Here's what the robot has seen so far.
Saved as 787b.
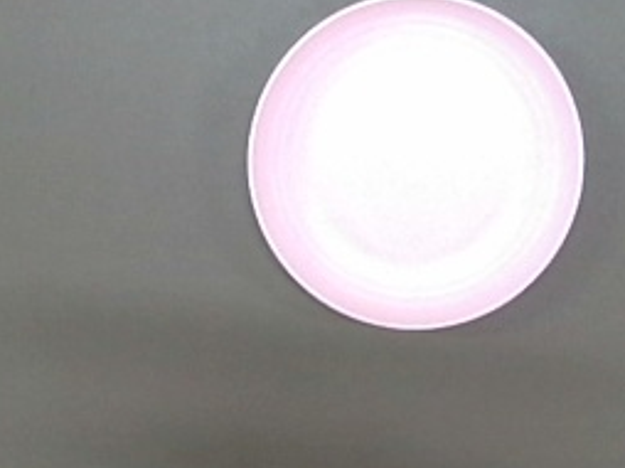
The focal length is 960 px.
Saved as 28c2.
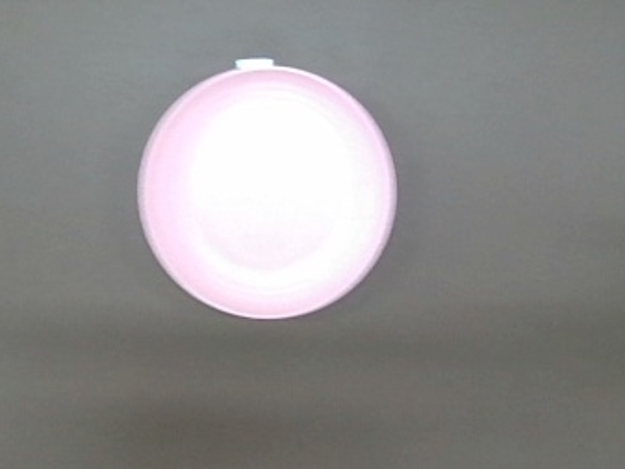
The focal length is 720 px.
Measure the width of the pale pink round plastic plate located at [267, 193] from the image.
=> 20.1 cm
